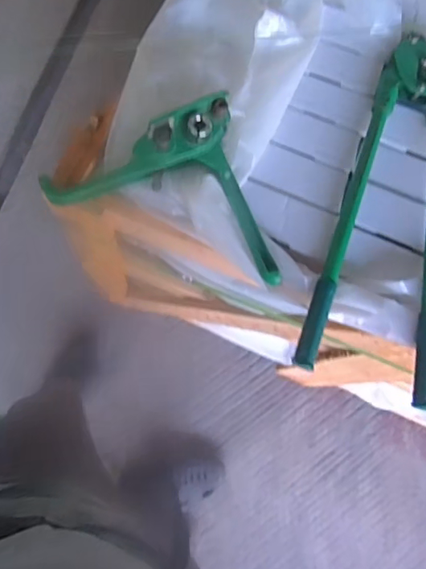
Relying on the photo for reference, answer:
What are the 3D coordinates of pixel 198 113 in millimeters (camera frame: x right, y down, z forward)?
(-18, -218, 601)

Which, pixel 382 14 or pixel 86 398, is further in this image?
pixel 86 398

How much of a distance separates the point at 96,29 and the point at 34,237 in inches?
29.32

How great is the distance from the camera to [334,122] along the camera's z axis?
70.7 centimetres

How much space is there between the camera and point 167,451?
4.558 ft

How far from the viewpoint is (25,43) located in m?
1.516

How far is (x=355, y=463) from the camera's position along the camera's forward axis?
144.9 cm

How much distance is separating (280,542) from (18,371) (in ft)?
2.907

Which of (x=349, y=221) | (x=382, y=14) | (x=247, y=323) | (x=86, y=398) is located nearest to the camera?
(x=349, y=221)

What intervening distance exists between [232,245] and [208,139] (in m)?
0.139

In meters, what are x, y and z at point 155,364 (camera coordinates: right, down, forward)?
(-0.158, 0.194, 1.385)

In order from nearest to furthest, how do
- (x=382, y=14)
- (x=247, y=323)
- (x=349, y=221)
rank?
(x=349, y=221), (x=382, y=14), (x=247, y=323)

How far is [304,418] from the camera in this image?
1.443m

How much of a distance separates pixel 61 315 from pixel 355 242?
1210 mm

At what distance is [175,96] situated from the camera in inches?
24.61

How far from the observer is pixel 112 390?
1.365 metres

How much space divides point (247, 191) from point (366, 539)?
1.129m

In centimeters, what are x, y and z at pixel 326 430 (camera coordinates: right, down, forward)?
(29.2, 36.1, 144.9)

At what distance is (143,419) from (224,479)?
9.87 inches

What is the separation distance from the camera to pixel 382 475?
1447mm

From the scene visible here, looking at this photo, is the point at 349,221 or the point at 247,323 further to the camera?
the point at 247,323

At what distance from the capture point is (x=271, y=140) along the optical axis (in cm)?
67.1
